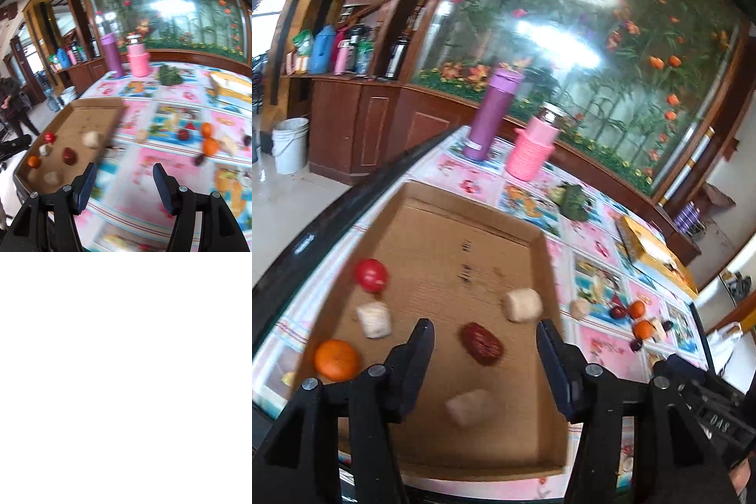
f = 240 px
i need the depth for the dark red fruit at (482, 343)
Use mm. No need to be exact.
190
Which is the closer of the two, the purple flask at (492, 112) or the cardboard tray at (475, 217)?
cardboard tray
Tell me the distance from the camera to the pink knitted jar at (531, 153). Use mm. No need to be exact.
484
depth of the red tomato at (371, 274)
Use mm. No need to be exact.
186
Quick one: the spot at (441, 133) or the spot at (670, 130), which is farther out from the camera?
spot at (670, 130)
